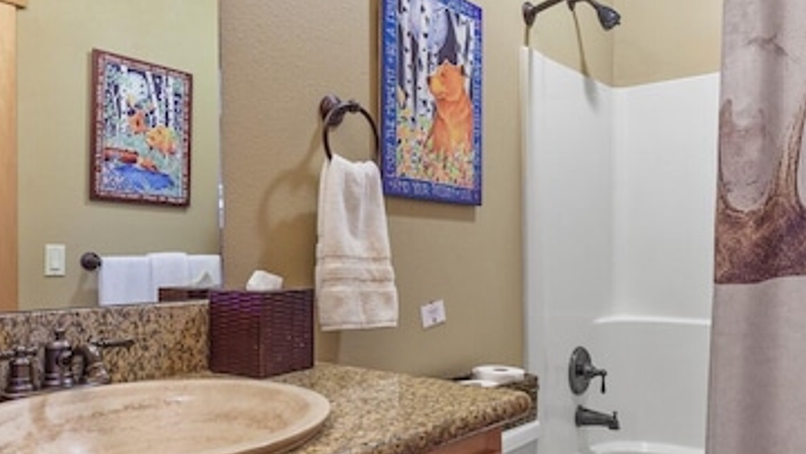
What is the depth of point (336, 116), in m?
1.404
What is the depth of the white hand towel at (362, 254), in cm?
135.4
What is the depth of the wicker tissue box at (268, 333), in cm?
111.9
